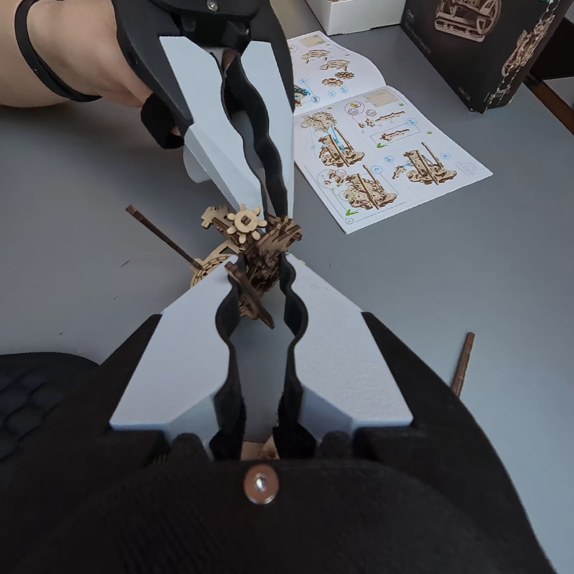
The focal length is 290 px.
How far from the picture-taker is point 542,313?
201 mm

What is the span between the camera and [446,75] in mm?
319

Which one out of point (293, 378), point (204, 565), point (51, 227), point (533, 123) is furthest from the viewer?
point (533, 123)

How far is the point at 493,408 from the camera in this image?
6.89 inches

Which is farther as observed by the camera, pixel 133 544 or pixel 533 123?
pixel 533 123

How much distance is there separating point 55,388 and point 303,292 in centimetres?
15.7

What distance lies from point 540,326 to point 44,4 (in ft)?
1.281

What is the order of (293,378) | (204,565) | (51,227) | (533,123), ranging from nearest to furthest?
(204,565)
(293,378)
(51,227)
(533,123)

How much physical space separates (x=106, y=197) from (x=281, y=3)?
41.2 centimetres

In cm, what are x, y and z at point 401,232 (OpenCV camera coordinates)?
(8.7, -4.2, 23.1)

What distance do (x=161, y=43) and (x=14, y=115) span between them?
31.8 cm

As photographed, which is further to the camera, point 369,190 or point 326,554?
point 369,190

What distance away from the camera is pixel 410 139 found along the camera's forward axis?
0.279 m

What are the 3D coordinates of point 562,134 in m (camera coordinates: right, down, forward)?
(0.247, -0.138, 0.280)

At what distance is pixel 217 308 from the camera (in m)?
0.096

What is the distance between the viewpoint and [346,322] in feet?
0.303

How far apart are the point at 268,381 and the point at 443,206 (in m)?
0.194

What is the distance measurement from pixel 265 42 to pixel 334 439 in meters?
0.199

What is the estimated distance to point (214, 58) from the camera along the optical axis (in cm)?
14.5

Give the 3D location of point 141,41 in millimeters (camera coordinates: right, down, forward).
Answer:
(-67, -112, 125)

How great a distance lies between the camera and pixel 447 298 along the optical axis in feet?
0.676

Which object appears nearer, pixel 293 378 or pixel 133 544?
pixel 133 544

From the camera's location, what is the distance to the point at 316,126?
28.6 centimetres
